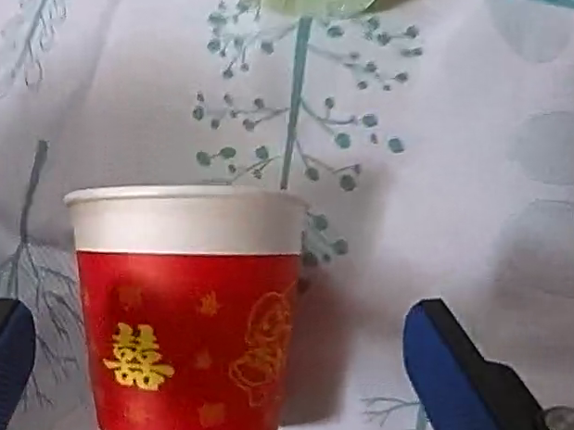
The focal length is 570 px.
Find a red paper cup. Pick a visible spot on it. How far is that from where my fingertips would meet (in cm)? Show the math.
Where the fingertips would meet: at (223, 309), depth ~ 12.9 cm
Red paper cup: at (185, 335), depth ~ 13.0 cm
Ahead = object depth - fingertip depth = 13.0 - 12.9 = 0.1 cm
Right of the fingertips ~ -0.9 cm
Down from the fingertips ~ 0.7 cm
Straight-line distance = sqrt(ahead**2 + right**2 + down**2) = sqrt(0.1**2 + (-0.9)**2 + 0.7**2) = 1.1 cm
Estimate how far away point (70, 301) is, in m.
0.207
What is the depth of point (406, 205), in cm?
18.2
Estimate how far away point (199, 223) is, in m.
0.130
